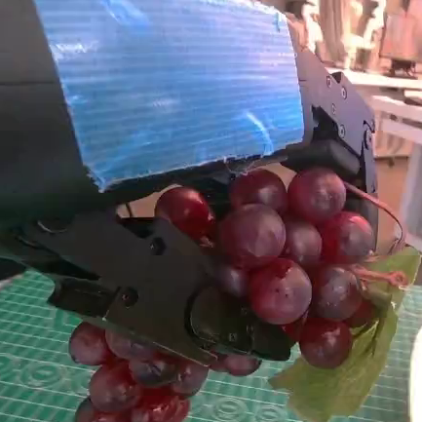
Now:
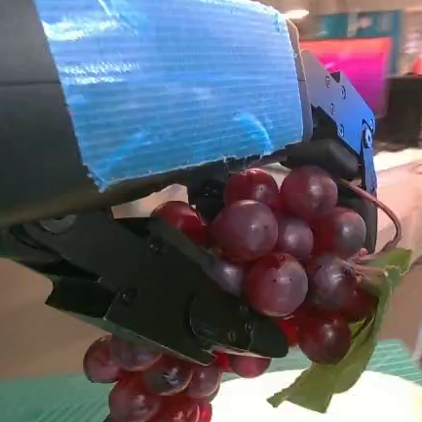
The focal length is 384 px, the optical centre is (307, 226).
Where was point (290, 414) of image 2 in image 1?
out of view
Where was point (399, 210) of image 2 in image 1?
out of view
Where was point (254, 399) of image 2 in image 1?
out of view
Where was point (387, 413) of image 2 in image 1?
out of view
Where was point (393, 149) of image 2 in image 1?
out of view
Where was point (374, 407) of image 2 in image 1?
out of view
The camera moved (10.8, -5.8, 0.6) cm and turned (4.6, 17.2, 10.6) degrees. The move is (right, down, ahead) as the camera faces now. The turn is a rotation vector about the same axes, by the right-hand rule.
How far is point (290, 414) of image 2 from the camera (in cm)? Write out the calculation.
In image 1: out of view, so can't triangulate
Depth ≈ 31.4 cm
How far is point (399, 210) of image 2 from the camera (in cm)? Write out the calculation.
In image 1: out of view, so can't triangulate
Depth ≈ 170.5 cm
